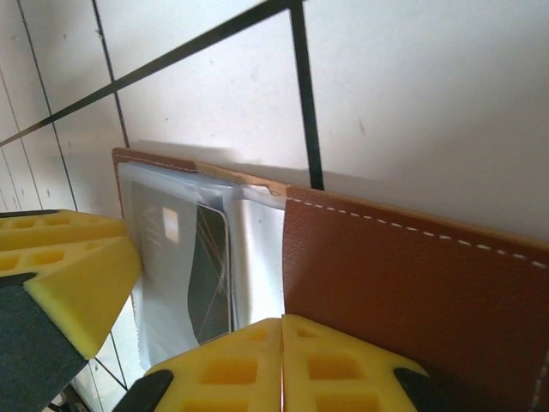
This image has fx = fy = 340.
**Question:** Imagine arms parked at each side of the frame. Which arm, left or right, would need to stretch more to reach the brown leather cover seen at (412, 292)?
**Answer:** Left.

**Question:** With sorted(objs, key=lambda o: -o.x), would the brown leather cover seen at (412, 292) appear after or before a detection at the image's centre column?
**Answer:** Before.

